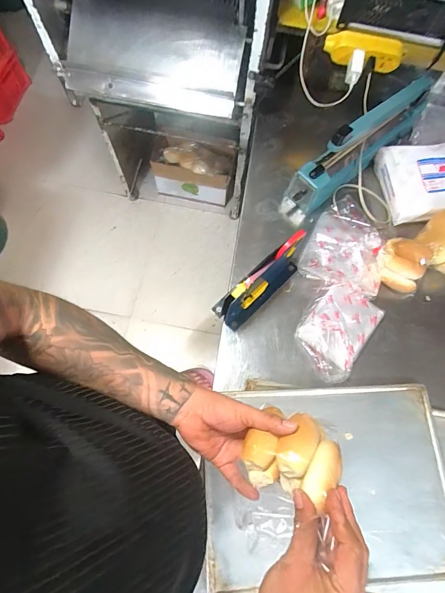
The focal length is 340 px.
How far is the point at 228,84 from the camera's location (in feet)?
2.73

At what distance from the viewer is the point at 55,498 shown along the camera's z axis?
253mm

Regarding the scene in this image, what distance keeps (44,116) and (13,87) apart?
0.537 ft

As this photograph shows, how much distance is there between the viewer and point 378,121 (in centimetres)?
68.4

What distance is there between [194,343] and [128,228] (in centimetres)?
62.9

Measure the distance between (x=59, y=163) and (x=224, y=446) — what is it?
5.530ft

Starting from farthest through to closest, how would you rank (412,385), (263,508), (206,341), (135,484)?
(206,341), (412,385), (263,508), (135,484)

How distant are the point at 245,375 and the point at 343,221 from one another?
16.28 inches

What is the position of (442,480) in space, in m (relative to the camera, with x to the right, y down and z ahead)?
(0.404, 0.337, 0.617)

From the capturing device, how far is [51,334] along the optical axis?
1.227 feet

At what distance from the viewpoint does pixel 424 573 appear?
56.9 centimetres

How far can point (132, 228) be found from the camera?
1570 millimetres

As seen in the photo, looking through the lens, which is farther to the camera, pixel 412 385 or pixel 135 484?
pixel 412 385

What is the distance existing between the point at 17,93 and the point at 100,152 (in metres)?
0.47

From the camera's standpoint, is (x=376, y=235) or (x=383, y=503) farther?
(x=376, y=235)

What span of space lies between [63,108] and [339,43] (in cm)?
149.1

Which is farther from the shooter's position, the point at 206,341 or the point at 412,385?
the point at 206,341

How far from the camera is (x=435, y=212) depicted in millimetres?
741

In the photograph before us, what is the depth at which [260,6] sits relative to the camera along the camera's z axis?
66.5cm

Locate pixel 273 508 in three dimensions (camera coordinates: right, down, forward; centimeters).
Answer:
(8.8, 36.2, 57.4)

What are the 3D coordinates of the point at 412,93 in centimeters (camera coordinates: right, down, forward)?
(40.7, -43.6, 72.1)

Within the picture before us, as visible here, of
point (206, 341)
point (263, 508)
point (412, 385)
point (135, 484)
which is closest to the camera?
point (135, 484)

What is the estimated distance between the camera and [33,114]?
5.521 ft
